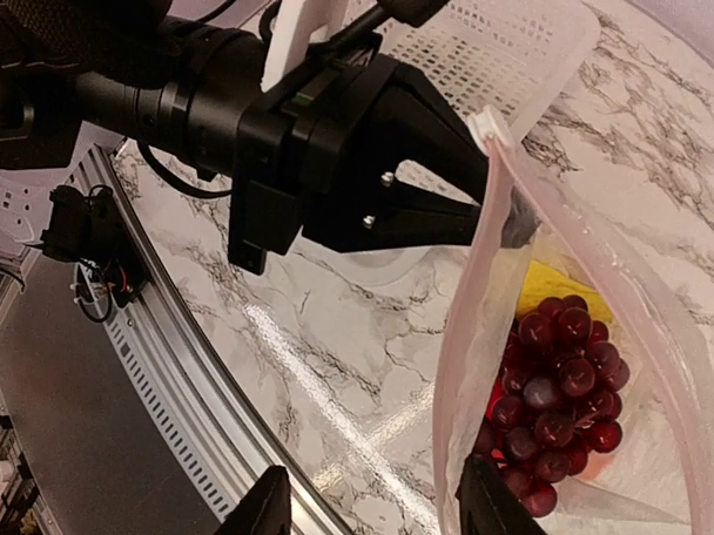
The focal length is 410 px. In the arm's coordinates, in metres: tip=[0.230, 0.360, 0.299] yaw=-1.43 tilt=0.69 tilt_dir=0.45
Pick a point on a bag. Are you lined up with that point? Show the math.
Bag: at (661, 478)
Spot straight below the gripper: (443, 390)
Offset right in the picture: about 0.227 m
Offset up in the picture: about -0.110 m
Picture right, in the arm's axes = (cos(yaw), sin(yaw)) = (cos(-1.43), sin(-1.43)) = (0.140, -0.990)
Picture up, in the arm's axes = (-sin(yaw), cos(yaw)) = (0.990, 0.140)
Move = offset right * picture right + offset up * picture up = 0.227 * (0.140, -0.990) + (-0.110) * (0.990, 0.140) = (-0.077, -0.240) m
Target = tip + move = (0.230, 0.360) + (-0.077, -0.240) = (0.153, 0.120) m
Distance to move = sqrt((-0.077)^2 + (-0.240)^2) = 0.252 m
Lined up (within 0.02 m)? 0.252 >= 0.02, so no
